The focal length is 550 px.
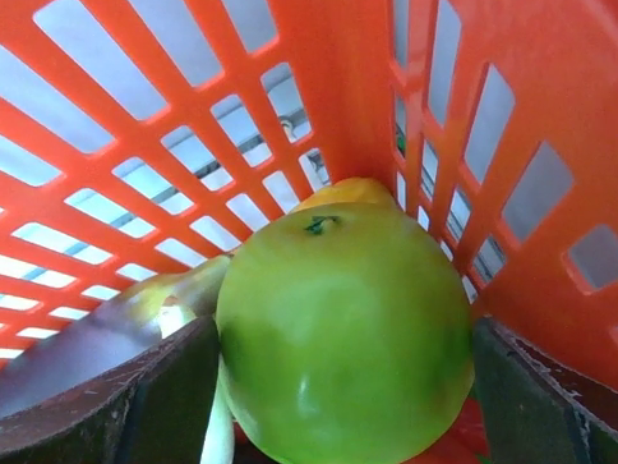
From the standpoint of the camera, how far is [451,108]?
11.0 centimetres

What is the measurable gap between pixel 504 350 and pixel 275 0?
0.09 meters

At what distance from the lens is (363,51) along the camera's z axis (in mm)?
139

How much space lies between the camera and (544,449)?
9.1 cm

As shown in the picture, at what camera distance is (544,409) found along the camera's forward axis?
91 millimetres

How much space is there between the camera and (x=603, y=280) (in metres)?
0.09

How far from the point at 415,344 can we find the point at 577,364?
0.04m

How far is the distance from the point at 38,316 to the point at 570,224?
0.18 m

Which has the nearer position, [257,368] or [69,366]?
[257,368]

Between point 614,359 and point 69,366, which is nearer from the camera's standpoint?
point 614,359

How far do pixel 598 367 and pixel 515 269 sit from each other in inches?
1.09

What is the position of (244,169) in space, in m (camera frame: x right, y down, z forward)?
(-0.020, -0.019, 0.177)

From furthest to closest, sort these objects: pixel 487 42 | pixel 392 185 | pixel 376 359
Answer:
pixel 392 185
pixel 376 359
pixel 487 42

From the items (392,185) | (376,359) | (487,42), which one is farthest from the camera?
(392,185)

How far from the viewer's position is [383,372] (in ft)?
0.41

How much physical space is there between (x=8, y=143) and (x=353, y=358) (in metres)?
0.09

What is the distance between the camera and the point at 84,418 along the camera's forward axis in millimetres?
81

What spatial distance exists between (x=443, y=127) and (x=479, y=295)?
60 mm

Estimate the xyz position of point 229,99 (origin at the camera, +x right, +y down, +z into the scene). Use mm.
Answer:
(-21, -36, 154)

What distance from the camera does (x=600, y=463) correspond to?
2.78 inches

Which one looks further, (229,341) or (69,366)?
(69,366)

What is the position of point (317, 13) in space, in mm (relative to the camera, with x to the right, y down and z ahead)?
(2, -53, 135)

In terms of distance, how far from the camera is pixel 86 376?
0.19 m
